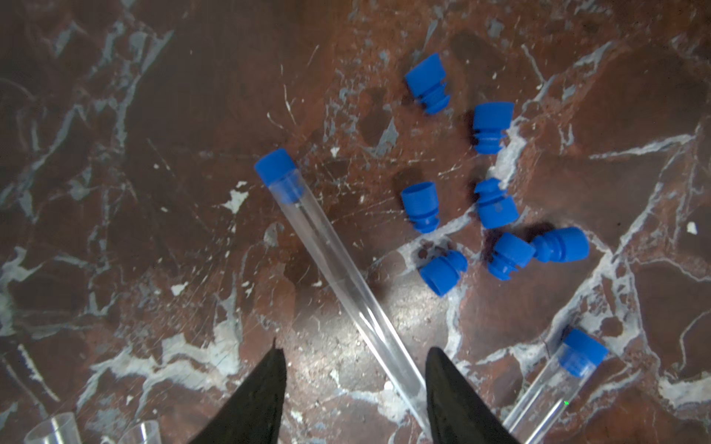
Estimate the camera's range to point (524, 180). Answer in m. Digits only. 0.128
Could you work out the distance between point (524, 180) and point (374, 426) in m? Digits only. 0.147
How far apart, point to point, are point (156, 174) and point (224, 389) in m? Digits only. 0.106
Is the gap between the camera and point (506, 69) smaller than 0.059 meters? (Y/N) N
From the camera's point of view, which is nearer: point (136, 137) or point (629, 402)? point (136, 137)
